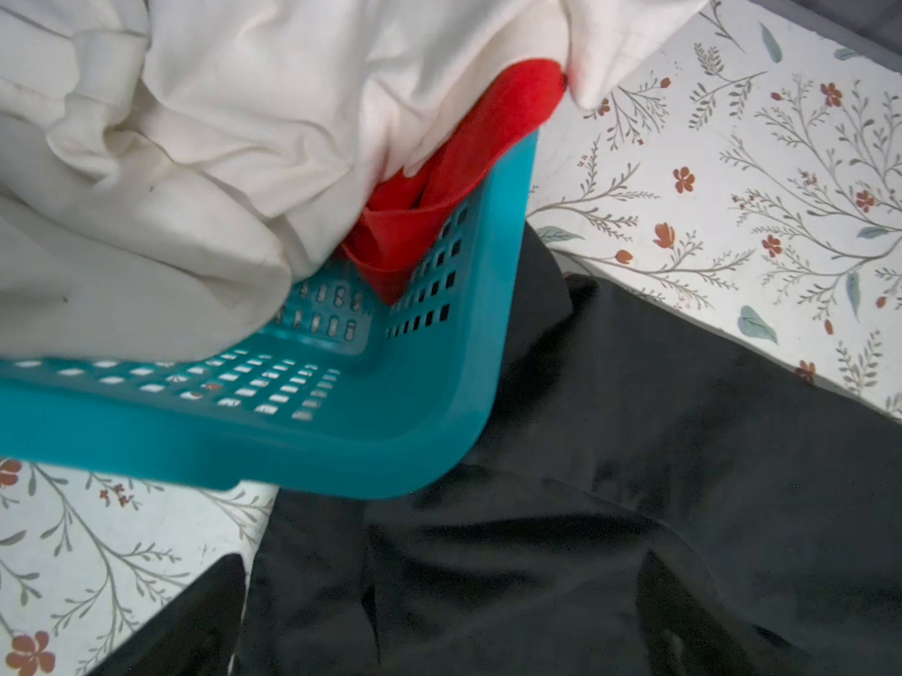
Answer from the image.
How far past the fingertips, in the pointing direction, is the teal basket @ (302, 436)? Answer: roughly 0.9 inches
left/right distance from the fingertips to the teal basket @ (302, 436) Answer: left 1.4 inches
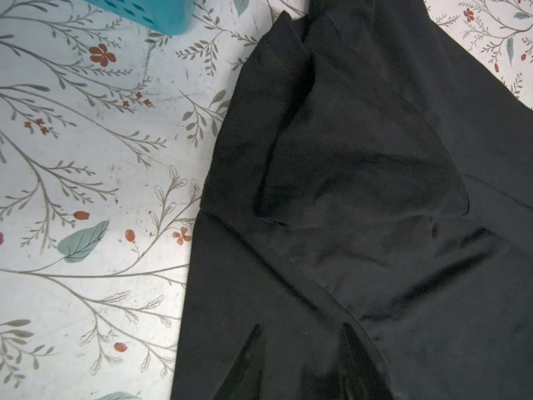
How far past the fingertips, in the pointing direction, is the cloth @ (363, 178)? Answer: roughly 4.4 inches
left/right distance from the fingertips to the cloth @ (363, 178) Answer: right 2.1 inches
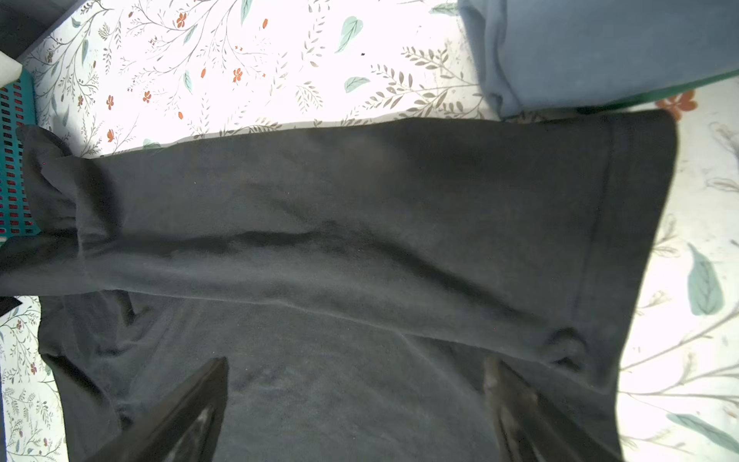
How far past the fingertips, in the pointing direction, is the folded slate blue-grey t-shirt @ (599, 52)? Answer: roughly 2.9 inches
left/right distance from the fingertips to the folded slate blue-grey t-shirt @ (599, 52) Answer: right 4.4 inches
